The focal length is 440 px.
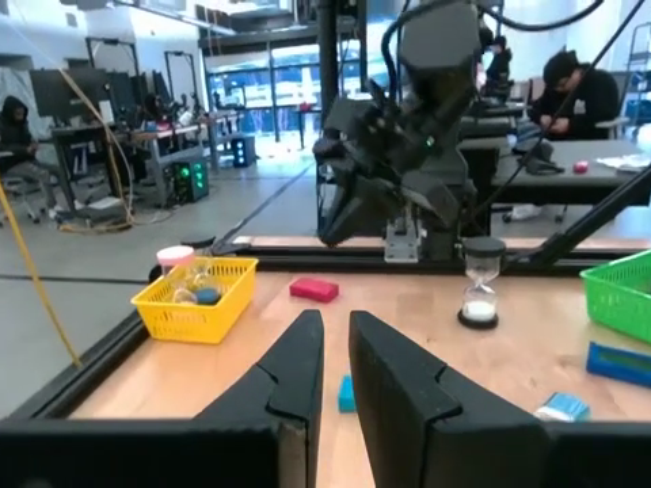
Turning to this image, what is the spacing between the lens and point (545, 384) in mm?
422

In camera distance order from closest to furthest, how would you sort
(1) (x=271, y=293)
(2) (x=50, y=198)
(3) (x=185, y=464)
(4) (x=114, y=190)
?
(3) (x=185, y=464), (1) (x=271, y=293), (2) (x=50, y=198), (4) (x=114, y=190)

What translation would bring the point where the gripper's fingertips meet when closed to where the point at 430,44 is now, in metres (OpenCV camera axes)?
(0.082, -0.181, 0.251)

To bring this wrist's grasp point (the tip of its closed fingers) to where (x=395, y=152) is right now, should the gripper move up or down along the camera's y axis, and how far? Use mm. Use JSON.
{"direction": "up", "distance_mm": 105}

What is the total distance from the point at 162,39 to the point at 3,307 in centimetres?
346.7

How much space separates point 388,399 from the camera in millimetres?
76

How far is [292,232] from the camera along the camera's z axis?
319.0 cm

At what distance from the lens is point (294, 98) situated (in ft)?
15.535

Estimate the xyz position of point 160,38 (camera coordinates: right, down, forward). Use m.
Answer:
(-1.818, -2.264, 4.711)

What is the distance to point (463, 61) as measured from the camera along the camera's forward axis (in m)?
0.356

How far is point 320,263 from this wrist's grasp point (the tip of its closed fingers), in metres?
0.589

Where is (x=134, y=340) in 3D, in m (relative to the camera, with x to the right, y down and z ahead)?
(-0.226, 0.115, 0.502)

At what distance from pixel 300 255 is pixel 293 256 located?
16 millimetres

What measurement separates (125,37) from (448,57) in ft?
17.202

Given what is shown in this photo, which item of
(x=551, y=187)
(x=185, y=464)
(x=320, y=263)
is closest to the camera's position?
(x=185, y=464)

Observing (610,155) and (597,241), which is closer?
(597,241)

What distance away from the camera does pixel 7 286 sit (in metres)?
2.760

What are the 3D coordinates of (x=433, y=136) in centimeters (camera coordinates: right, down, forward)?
(10.0, -10.1, 42.3)

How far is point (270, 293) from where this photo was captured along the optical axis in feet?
2.078

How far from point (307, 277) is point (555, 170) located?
633 millimetres

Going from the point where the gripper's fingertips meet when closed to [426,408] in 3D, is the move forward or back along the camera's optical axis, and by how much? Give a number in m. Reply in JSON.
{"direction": "back", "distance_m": 0.047}

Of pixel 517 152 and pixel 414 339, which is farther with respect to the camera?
pixel 517 152

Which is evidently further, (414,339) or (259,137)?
(259,137)

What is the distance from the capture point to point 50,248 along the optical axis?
135.01 inches

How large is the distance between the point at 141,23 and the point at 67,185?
6.650 ft

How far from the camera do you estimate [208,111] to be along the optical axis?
4745mm

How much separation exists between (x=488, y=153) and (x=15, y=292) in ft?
9.692
